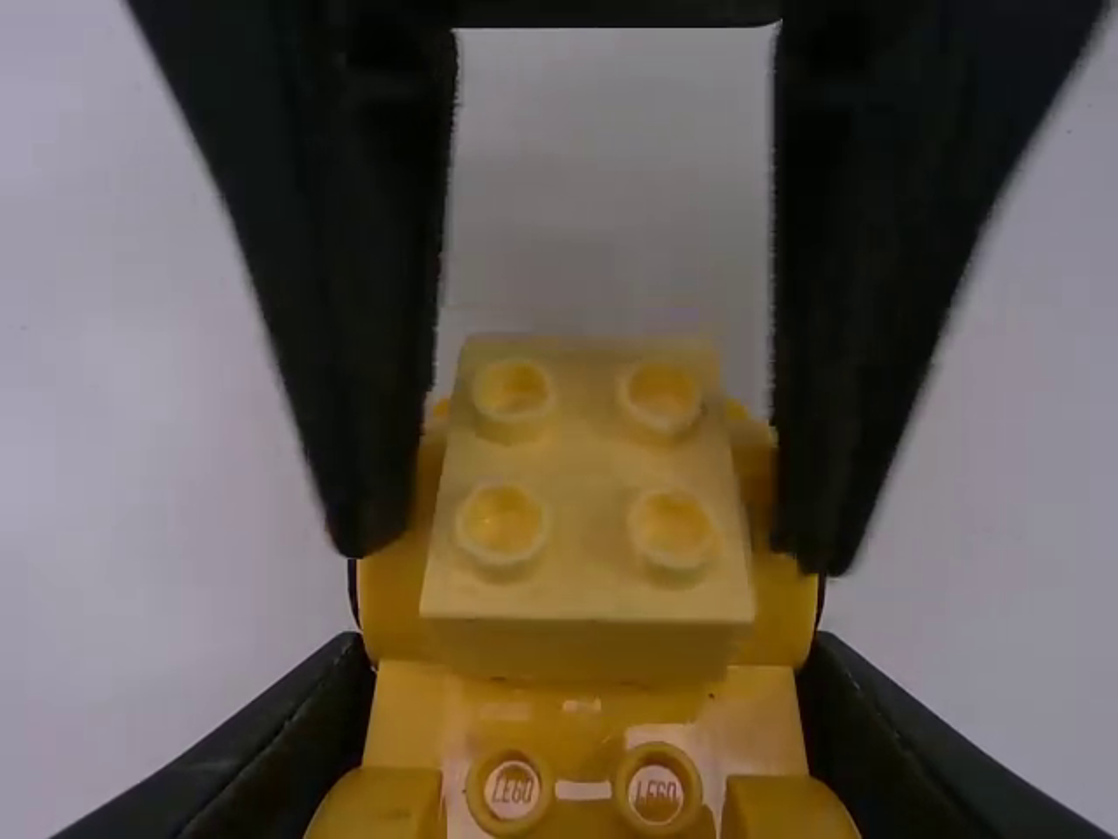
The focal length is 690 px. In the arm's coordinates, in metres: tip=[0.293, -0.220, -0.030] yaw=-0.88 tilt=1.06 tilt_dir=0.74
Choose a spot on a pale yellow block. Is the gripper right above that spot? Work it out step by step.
Pale yellow block: at (593, 458)
Where the gripper would land: (577, 673)
Error right in the image ≈ 0.005 m
Error up in the image ≈ 0.013 m
Image right, in the arm's axes = (cos(yaw), sin(yaw)) = (cos(-0.88), sin(-0.88)) = (0.637, -0.771)
Image up, in the arm's axes = (-sin(yaw), cos(yaw)) = (0.771, 0.637)
Move = error right * image right + error up * image up = 0.005 * (0.637, -0.771) + 0.013 * (0.771, 0.637) = (0.013, 0.004) m
Target = tip + move = (0.293, -0.220) + (0.013, 0.004) = (0.306, -0.216) m
Length of the move = sqrt(0.013^2 + 0.004^2) = 0.014 m
Lined up (within 0.02 m)? 0.014 < 0.02, so yes
